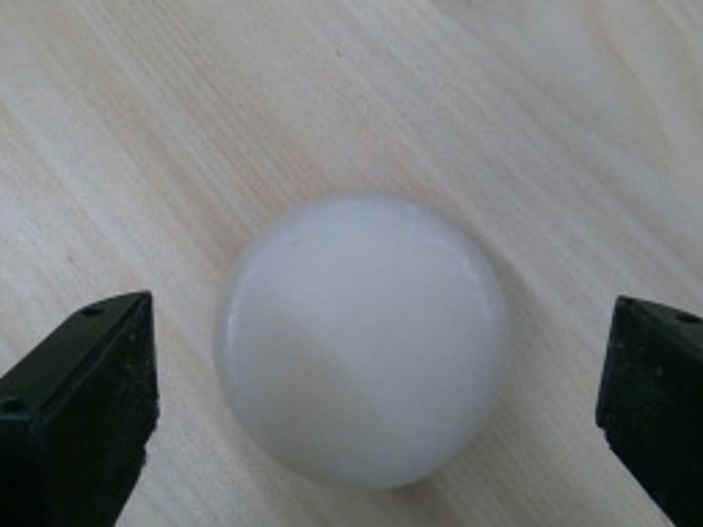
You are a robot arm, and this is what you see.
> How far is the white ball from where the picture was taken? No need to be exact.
5 inches from the camera.
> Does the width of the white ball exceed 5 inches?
Nope.
